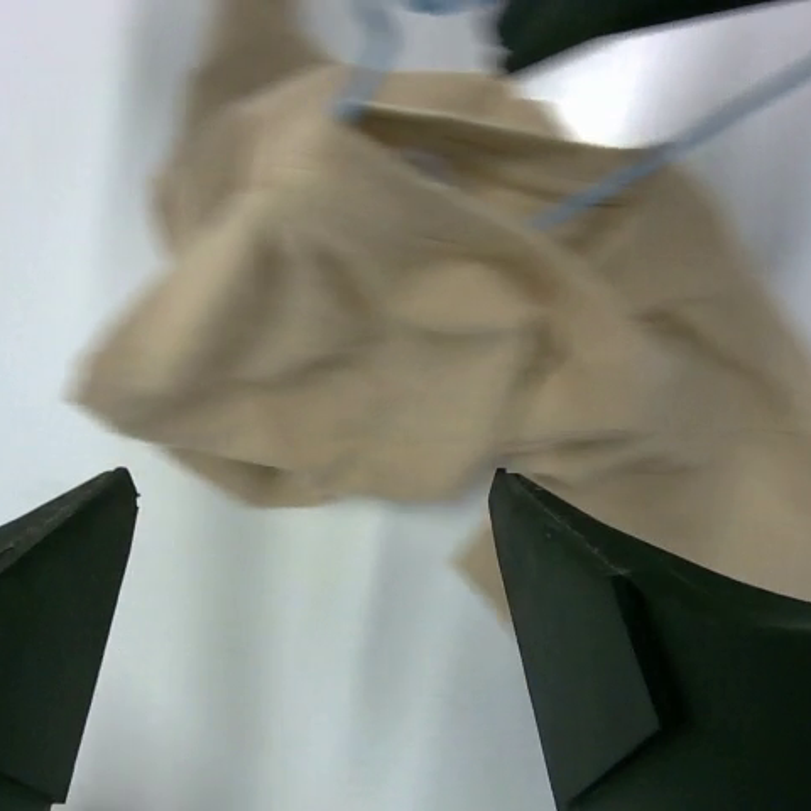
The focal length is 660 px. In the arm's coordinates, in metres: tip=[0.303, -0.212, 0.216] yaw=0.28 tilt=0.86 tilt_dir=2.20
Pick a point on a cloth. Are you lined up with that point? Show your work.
Cloth: pixel (362, 328)
Going straight down, the gripper lands at: (455, 421)
Gap right in the image ≈ -0.036 m
Gap up in the image ≈ 0.041 m
Image right, in the arm's axes = (cos(yaw), sin(yaw)) = (cos(0.28), sin(0.28)) = (0.961, 0.276)
Image up, in the arm's axes = (-sin(yaw), cos(yaw)) = (-0.276, 0.961)
Move = gap right × image right + gap up × image up = -0.036 × (0.961, 0.276) + 0.041 × (-0.276, 0.961) = (-0.046, 0.029) m
Goal = tip + move = (0.303, -0.212) + (-0.046, 0.029) = (0.257, -0.183) m
Distance to move = √((-0.046)² + 0.029²) = 0.054 m
Lined up (within 0.02 m)? 0.054 ≥ 0.02, so no
